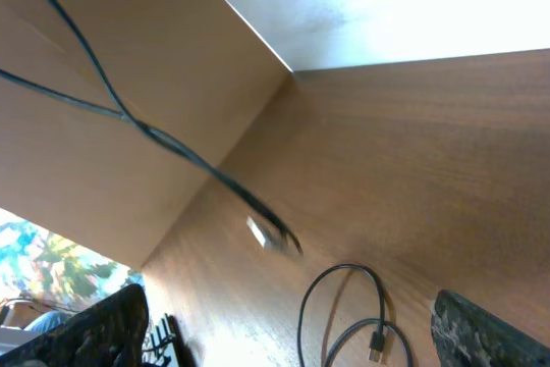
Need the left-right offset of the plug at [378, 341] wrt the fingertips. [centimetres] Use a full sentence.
The lateral move that lines the hand up with the plug at [378, 341] is 10.1 centimetres to the right.
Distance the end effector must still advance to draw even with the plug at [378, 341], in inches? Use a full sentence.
The remaining forward travel before the fingers are even with the plug at [378, 341] is 8.2 inches.
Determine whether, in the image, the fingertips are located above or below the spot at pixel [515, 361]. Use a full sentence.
In the image, the fingertips are above the spot at pixel [515, 361].
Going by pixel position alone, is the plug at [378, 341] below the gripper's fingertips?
Yes.
